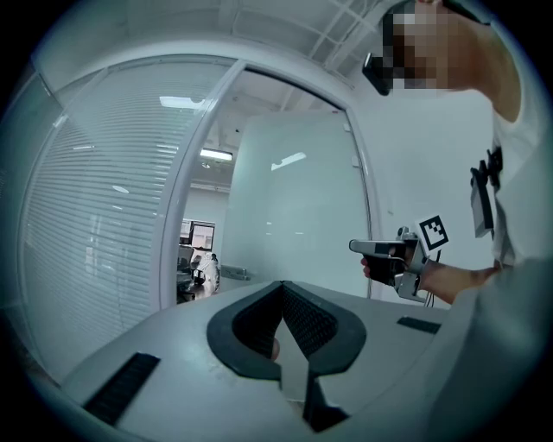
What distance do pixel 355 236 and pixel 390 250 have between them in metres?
0.486

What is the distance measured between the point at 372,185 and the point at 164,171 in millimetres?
1067

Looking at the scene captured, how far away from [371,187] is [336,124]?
0.513 m

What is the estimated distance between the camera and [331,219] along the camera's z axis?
586 millimetres

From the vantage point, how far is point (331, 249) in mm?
559

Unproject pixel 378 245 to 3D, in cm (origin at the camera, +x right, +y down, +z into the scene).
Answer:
(18.6, 4.8, 20.2)

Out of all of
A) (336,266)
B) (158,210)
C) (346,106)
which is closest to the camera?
(158,210)

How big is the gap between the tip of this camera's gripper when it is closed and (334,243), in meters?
0.531

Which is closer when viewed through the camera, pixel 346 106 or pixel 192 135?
pixel 192 135

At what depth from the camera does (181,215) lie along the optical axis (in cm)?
34.7

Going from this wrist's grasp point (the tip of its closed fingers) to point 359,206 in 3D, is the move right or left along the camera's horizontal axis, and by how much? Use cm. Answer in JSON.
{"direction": "right", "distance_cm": 46.8}

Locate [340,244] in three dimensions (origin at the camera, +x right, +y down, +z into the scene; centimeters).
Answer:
(29.7, 12.2, 58.2)

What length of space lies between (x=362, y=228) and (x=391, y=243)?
54.1cm

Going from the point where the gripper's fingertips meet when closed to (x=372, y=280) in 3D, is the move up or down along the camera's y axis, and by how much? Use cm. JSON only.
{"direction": "down", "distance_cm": 28.6}

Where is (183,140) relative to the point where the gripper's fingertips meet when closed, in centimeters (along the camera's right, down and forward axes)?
(-35.0, -34.1, 26.0)

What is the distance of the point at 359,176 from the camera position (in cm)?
73.4

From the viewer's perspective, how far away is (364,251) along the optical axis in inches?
8.71

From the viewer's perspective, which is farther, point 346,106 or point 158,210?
point 346,106

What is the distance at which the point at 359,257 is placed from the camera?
1.998ft

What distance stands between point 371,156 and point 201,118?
1093 millimetres

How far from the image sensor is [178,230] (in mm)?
338

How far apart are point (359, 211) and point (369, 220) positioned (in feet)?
0.291

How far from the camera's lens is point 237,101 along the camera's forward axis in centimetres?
174.7

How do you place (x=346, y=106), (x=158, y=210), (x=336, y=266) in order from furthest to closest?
1. (x=346, y=106)
2. (x=336, y=266)
3. (x=158, y=210)

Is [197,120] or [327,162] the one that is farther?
[327,162]

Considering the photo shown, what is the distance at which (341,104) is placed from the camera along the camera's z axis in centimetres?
82.8

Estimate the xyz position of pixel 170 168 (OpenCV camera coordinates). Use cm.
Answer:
(-35.7, -16.9, 34.8)
